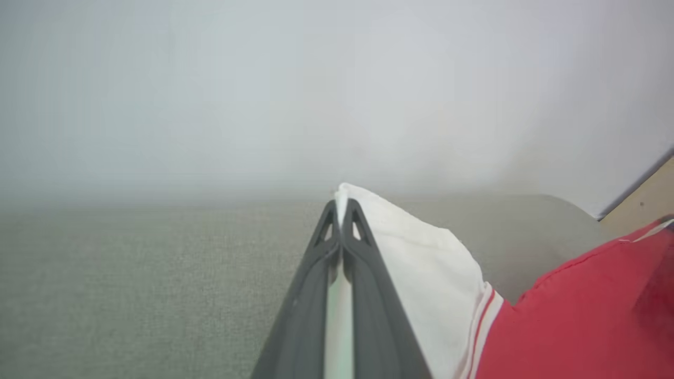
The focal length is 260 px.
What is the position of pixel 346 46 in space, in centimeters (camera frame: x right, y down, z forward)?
(1.1, -21.9, 35.8)

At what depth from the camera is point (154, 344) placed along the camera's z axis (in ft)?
0.57

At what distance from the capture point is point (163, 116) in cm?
33.9

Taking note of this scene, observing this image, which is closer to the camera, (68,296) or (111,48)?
(68,296)

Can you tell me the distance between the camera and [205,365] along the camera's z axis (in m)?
0.17

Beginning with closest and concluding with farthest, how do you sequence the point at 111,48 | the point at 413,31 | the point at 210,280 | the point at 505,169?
the point at 210,280 < the point at 111,48 < the point at 413,31 < the point at 505,169

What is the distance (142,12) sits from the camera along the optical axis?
269 mm

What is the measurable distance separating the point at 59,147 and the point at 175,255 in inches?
10.34

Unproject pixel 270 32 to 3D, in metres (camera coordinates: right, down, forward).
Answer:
(-0.086, -0.215, 0.320)

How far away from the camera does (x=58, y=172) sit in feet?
1.10

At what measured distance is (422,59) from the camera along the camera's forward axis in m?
0.40

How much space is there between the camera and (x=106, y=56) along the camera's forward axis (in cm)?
28.1

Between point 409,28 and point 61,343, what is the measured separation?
50.0 cm

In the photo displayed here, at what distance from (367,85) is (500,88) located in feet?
0.92

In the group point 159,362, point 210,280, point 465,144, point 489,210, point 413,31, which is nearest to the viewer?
point 159,362

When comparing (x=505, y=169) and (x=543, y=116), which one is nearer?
(x=543, y=116)

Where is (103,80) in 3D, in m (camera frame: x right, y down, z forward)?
(-0.283, -0.145, 0.294)

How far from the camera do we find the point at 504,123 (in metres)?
0.54

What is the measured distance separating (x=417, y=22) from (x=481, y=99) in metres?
0.21

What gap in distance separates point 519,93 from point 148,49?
630 mm

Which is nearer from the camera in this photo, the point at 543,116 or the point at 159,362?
the point at 159,362

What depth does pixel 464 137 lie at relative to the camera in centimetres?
53.2

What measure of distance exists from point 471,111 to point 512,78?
95 mm
